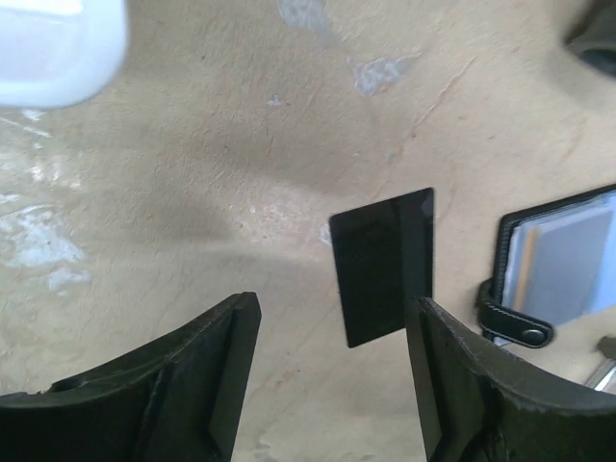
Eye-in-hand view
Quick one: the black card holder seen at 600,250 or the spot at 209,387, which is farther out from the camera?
The black card holder seen at 600,250.
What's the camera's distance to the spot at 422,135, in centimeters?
About 17.5cm.
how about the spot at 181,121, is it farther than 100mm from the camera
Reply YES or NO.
YES.
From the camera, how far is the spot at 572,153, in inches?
About 8.1in.
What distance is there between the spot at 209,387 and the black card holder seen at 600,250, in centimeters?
About 24.8cm.
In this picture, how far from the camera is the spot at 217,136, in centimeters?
About 15.2cm.
